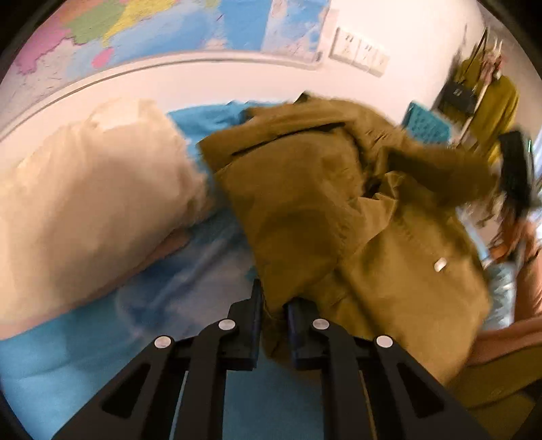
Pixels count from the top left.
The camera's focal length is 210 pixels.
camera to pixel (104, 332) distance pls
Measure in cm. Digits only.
10.5
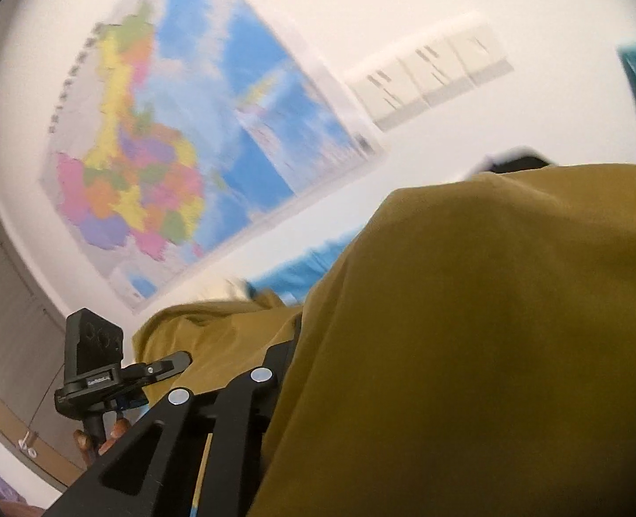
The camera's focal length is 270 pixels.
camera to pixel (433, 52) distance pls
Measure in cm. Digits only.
24.0
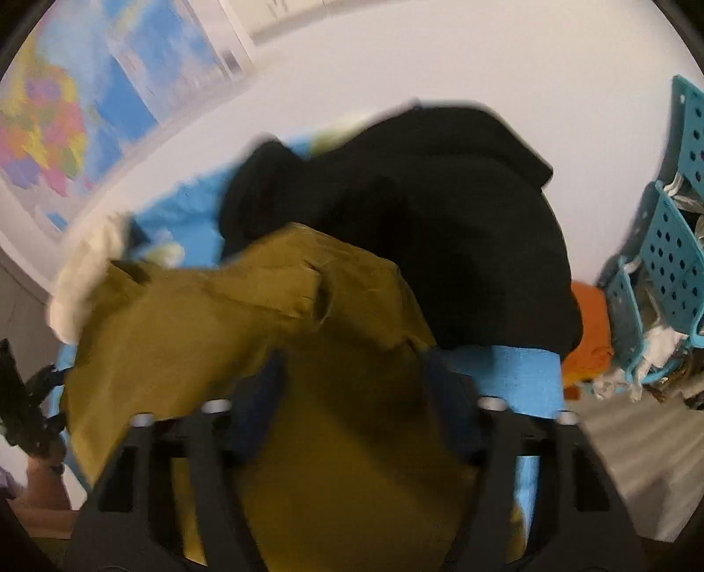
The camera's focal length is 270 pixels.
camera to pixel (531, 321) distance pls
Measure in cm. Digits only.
11.9
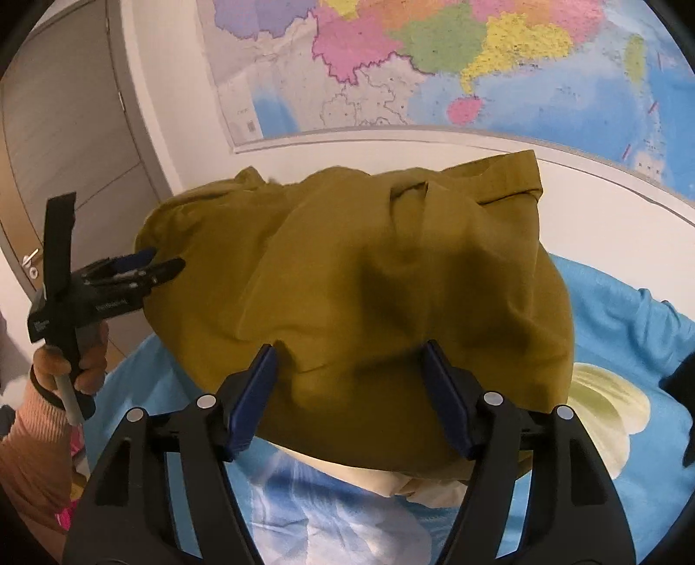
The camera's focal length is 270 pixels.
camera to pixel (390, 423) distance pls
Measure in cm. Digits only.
9.0
